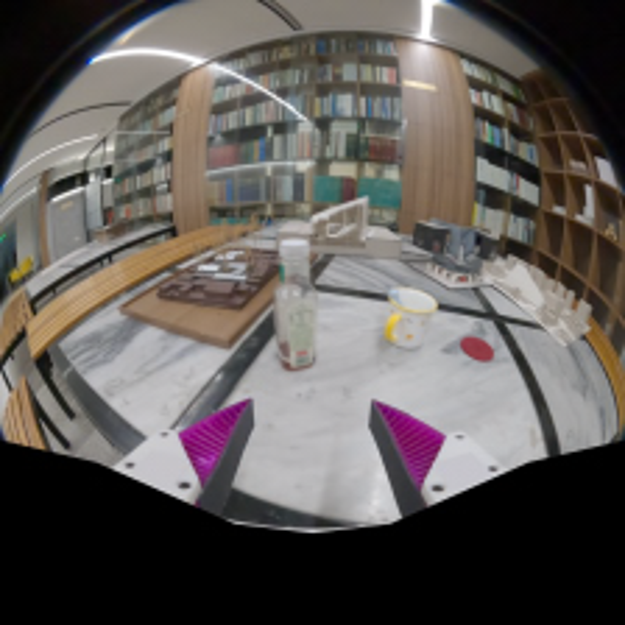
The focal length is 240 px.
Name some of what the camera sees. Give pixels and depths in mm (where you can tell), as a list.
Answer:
- pale marbled counter (168, 378): 360 mm
- wooden tray (205, 322): 507 mm
- small white cup (411, 319): 417 mm
- tall clear bottle (294, 302)

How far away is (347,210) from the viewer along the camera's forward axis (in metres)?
1.014

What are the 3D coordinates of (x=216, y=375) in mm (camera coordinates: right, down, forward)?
(-163, 107, 379)

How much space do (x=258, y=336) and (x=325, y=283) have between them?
1.052 ft

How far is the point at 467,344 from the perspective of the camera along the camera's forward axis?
459 millimetres

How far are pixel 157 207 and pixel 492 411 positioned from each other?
409.2 cm

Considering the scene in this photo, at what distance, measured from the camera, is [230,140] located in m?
2.216

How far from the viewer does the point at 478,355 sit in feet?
1.390

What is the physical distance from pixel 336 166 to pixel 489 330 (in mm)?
2216

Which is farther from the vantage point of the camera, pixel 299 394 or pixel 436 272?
pixel 436 272

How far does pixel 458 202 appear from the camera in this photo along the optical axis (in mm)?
1917

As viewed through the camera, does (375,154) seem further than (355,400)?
Yes

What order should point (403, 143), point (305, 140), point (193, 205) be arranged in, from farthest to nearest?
point (193, 205)
point (305, 140)
point (403, 143)

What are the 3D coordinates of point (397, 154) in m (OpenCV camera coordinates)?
(0.822, -1.524, 1.905)

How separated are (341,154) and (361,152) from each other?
7.81 inches

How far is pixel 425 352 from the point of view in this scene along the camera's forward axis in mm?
442

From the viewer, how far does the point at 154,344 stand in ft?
1.439

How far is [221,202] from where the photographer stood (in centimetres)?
261.3
